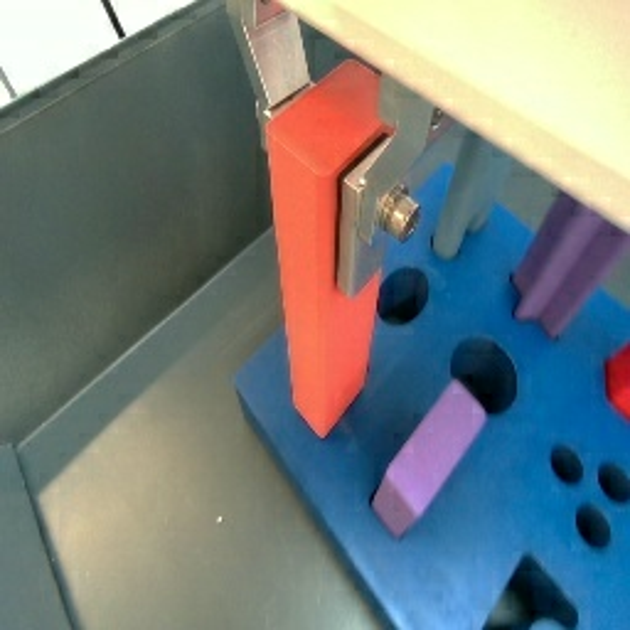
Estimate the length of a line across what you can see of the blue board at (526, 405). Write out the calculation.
Physical size ≈ 23.0 cm
Opposite edges: (357, 575), (622, 310)
Size in the image = √((622 - 357)² + (575 - 310)²) = 375 px
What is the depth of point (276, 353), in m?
0.256
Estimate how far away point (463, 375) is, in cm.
28.6
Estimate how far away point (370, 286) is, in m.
0.163
